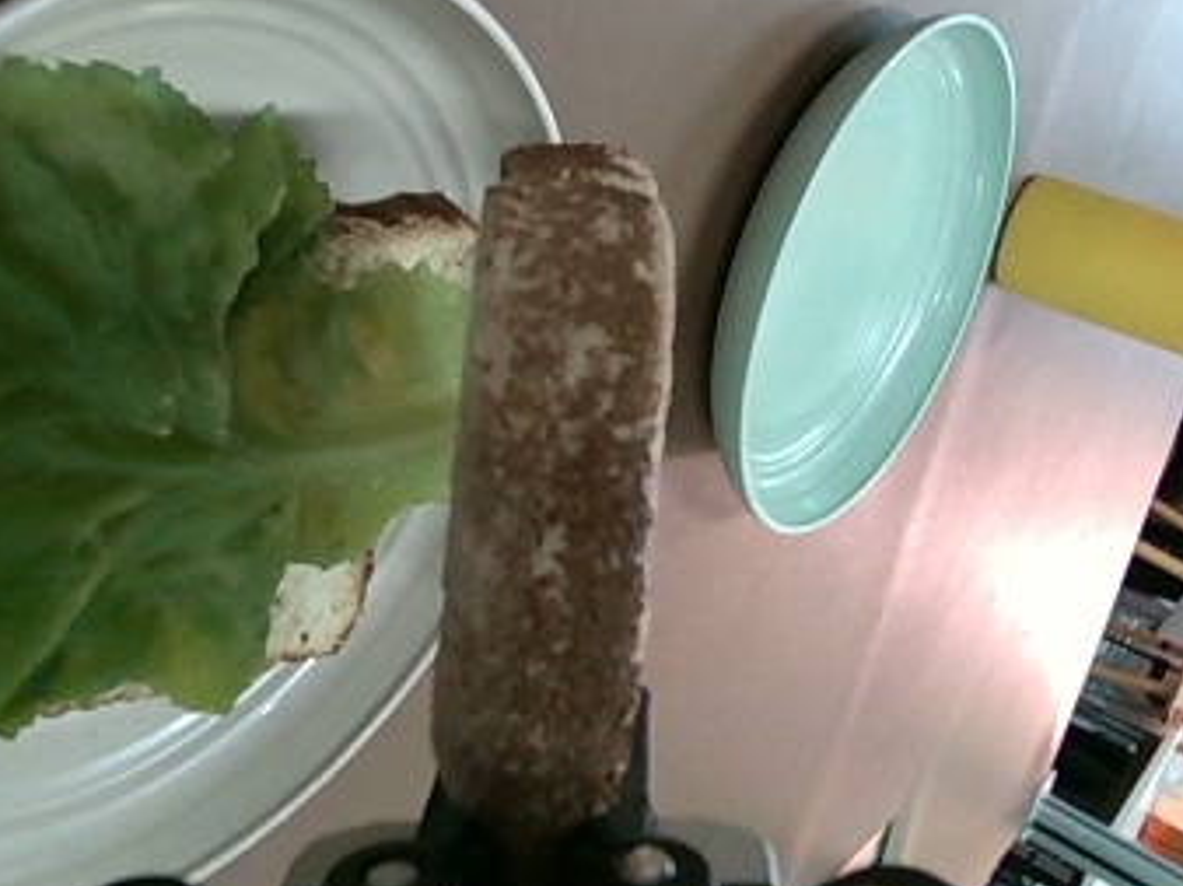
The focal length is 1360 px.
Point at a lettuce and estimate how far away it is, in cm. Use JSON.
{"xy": [36, 414], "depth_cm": 20.2}
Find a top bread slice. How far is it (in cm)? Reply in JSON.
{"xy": [551, 467], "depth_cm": 12.4}
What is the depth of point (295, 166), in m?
0.242
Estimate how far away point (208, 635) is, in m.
0.246
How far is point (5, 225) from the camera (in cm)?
19.4
